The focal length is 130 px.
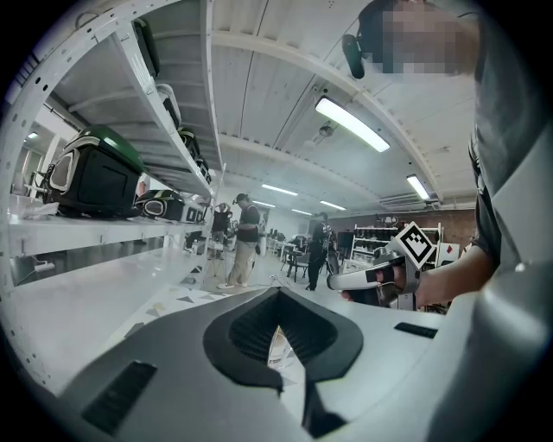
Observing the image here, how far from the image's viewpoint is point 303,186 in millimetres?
4181

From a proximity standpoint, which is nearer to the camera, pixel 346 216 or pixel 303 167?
pixel 303 167

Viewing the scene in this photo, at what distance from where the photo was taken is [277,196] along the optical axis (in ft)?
15.060

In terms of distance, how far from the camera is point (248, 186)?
15.113 ft

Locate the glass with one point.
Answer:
(277, 344)

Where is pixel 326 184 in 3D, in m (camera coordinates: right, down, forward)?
(1.500, -1.099, 3.699)

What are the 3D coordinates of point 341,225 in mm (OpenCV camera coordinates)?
(2576, 194, 4814)

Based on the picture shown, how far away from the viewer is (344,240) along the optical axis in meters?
4.800

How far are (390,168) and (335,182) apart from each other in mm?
1334

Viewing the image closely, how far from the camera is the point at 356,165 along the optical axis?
8.217 ft

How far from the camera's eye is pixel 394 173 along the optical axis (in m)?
2.250

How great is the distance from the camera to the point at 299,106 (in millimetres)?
1492

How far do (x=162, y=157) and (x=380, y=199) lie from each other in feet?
16.409

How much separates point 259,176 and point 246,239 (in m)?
2.696

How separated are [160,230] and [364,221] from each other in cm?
537.2

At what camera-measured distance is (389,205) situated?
343.6 cm

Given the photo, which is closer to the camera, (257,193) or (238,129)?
(238,129)

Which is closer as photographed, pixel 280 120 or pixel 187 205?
pixel 187 205
